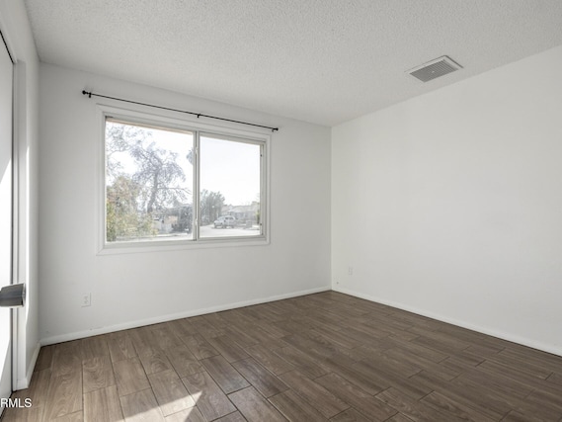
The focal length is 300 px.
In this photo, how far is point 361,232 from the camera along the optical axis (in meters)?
4.36

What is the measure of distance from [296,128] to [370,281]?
243 cm

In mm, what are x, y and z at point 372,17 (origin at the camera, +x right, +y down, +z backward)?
(674, -1424, -2225)

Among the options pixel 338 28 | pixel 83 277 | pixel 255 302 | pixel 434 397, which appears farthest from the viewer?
pixel 255 302

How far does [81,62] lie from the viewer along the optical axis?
2.77 m

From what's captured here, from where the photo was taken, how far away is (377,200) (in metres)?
4.15

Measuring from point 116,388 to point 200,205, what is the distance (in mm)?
2075

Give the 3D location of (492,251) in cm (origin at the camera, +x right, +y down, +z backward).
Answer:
(210, 40, -302)

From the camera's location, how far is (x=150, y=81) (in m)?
3.18

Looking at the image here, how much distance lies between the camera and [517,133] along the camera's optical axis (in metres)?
2.87

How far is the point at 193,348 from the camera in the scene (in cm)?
267

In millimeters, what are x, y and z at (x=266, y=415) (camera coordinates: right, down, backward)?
(-90, 1222, -1800)

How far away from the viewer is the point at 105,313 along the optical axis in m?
2.98

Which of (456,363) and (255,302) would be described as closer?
(456,363)

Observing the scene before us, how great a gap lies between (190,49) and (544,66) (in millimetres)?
3127

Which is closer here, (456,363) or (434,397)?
(434,397)

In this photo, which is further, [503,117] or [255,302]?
[255,302]

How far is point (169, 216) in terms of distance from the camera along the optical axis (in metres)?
3.44

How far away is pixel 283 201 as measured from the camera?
4329 mm

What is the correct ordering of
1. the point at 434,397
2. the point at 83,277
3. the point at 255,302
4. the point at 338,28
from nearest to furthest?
the point at 434,397, the point at 338,28, the point at 83,277, the point at 255,302

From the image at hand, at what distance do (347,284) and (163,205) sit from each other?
2849 mm

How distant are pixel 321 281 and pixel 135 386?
10.2 ft

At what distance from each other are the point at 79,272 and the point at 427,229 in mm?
3745
